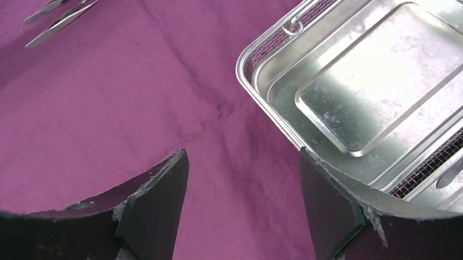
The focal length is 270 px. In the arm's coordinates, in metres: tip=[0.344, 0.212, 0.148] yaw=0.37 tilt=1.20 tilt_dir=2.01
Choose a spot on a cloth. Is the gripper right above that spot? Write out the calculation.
Cloth: at (124, 93)
Spot straight below the gripper: (267, 180)
Offset right in the image ~ -0.181 m
Offset up in the image ~ 0.114 m
Image right, in the arm's axes = (cos(yaw), sin(yaw)) = (cos(0.37), sin(0.37)) = (0.932, 0.362)
Image up, in the arm's axes = (-sin(yaw), cos(yaw)) = (-0.362, 0.932)
Move = offset right * image right + offset up * image up = -0.181 * (0.932, 0.362) + 0.114 * (-0.362, 0.932) = (-0.210, 0.041) m
New position = tip + move = (0.344, 0.212) + (-0.210, 0.041) = (0.134, 0.253) m
Distance to move = sqrt((-0.210)**2 + 0.041**2) = 0.214 m
Lined up (within 0.02 m)? 0.214 >= 0.02, so no
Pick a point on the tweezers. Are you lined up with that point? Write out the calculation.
Tweezers: at (76, 11)
Spot straight below the gripper: (267, 180)
Offset right in the image ~ -0.284 m
Offset up in the image ~ 0.259 m
Image right, in the arm's axes = (cos(yaw), sin(yaw)) = (cos(0.37), sin(0.37)) = (0.932, 0.362)
Image up, in the arm's axes = (-sin(yaw), cos(yaw)) = (-0.362, 0.932)
Move = offset right * image right + offset up * image up = -0.284 * (0.932, 0.362) + 0.259 * (-0.362, 0.932) = (-0.358, 0.139) m
New position = tip + move = (0.344, 0.212) + (-0.358, 0.139) = (-0.014, 0.351) m
Distance to move = sqrt((-0.358)**2 + 0.139**2) = 0.384 m
Lined up (within 0.02 m)? 0.384 >= 0.02, so no
